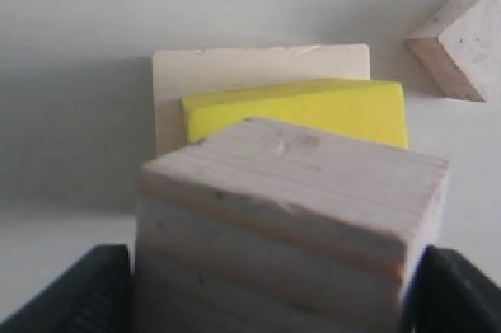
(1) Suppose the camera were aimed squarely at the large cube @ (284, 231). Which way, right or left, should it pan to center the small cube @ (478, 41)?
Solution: Right
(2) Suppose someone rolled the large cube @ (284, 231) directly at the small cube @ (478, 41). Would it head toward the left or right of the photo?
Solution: Right
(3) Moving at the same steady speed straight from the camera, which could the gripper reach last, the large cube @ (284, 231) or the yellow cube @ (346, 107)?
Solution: The yellow cube
